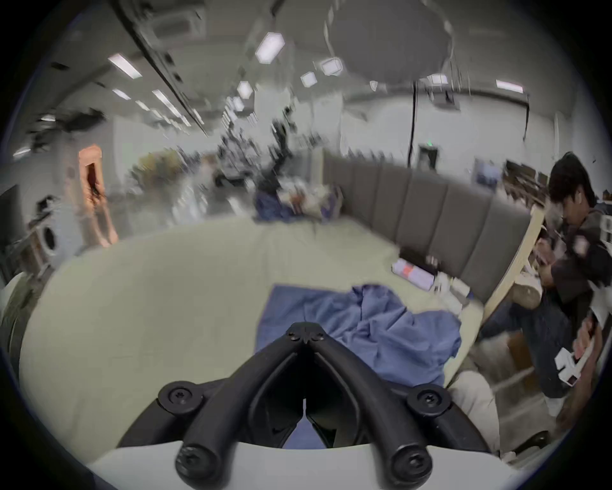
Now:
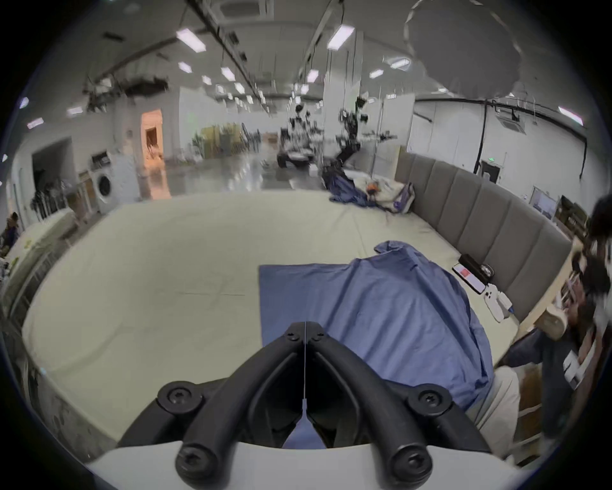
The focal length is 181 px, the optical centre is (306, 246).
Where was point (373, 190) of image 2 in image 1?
[298, 201]
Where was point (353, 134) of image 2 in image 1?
[283, 144]
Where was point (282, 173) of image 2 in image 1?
[220, 193]
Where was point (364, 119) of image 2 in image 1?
[293, 127]
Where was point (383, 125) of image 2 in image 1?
[314, 130]
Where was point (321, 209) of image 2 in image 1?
[242, 233]
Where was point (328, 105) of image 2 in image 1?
[260, 117]
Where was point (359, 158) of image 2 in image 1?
[295, 165]
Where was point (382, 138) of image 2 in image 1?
[312, 143]
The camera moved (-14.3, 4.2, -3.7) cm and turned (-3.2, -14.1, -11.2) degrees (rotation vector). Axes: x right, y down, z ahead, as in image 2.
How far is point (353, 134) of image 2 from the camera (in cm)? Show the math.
Match in image 1: (283, 144)
Lens distortion: too large to triangulate
Depth: about 226.9 cm
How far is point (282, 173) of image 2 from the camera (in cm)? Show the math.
Match in image 1: (220, 193)
Lens distortion: too large to triangulate
Depth: about 360.0 cm
